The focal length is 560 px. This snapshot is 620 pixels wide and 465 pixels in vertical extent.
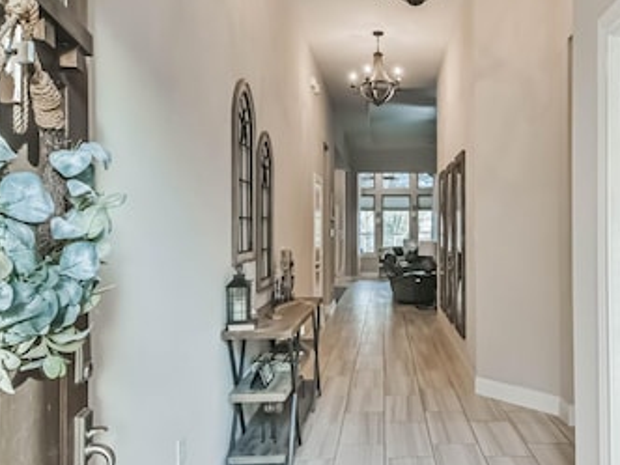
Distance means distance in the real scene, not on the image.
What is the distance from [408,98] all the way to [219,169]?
8.18 m

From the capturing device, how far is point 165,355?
2.62 meters

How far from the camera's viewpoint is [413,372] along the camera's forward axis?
583 centimetres

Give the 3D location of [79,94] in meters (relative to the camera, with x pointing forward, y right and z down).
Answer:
(1.68, -0.63, -0.39)

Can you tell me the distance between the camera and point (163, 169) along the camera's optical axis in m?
2.62

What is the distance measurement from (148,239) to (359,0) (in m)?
4.70

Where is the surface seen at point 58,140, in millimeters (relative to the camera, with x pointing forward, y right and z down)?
(1390, -568, -212)

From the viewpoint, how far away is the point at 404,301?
11127mm

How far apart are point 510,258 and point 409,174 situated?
42.8ft

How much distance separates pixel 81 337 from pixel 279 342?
337cm

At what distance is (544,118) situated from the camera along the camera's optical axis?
14.7 ft

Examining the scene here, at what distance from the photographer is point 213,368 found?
334cm

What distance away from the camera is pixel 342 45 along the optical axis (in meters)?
7.87

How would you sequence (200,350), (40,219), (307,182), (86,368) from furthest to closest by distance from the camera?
(307,182), (200,350), (86,368), (40,219)

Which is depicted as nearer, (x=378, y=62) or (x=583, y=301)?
(x=583, y=301)

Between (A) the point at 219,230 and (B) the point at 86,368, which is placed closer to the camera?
(B) the point at 86,368

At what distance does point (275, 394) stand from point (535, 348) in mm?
2302

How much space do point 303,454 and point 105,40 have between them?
9.17ft

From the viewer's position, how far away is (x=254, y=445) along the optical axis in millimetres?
3715

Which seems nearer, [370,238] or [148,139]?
[148,139]

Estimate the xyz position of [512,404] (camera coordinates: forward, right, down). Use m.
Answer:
(4.56, 1.72, 1.45)

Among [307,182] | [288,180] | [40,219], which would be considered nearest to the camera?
[40,219]

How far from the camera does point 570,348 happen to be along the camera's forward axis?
4174 millimetres
